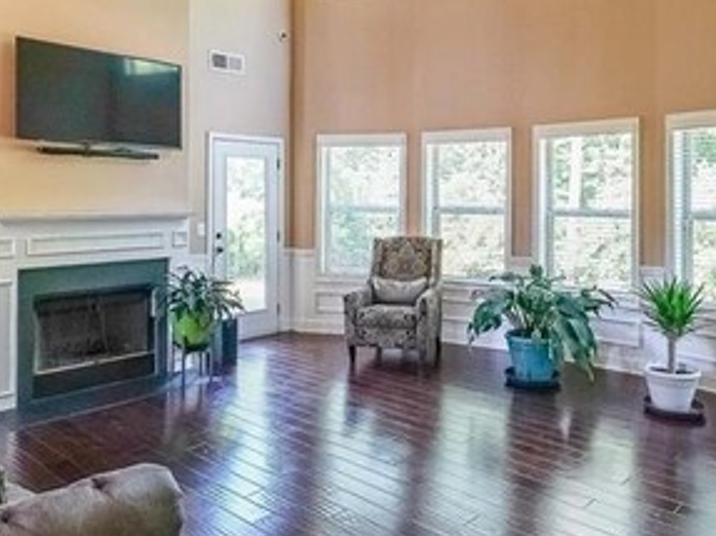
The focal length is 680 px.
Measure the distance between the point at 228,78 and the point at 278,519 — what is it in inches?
185

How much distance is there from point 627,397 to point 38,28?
16.6 ft

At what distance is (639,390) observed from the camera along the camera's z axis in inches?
206

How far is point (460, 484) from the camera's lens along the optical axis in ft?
11.8

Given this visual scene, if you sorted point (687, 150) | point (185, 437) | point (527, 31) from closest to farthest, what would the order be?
point (185, 437) < point (687, 150) < point (527, 31)

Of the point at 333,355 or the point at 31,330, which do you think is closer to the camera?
the point at 31,330

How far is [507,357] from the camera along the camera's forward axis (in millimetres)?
6231

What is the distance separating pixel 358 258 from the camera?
289 inches

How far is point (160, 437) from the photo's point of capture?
436cm

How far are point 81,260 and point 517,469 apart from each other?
3414 millimetres

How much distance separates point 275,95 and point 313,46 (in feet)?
2.30

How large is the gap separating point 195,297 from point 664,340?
380cm

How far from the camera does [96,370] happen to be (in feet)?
17.3

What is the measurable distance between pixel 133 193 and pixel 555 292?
3.45 metres

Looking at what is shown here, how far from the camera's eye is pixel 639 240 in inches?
217

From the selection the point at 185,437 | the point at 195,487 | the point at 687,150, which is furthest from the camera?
the point at 687,150

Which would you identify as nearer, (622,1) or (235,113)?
(622,1)

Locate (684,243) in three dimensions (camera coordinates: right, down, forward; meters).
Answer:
(2.60, -0.22, 5.26)

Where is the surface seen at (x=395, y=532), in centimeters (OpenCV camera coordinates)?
(17, 115, 312)

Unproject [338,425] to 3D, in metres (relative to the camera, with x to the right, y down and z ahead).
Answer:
(-0.12, 0.99, 4.51)

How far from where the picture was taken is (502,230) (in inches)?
256

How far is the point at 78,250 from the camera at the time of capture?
5.10 meters

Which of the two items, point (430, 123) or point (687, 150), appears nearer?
point (687, 150)
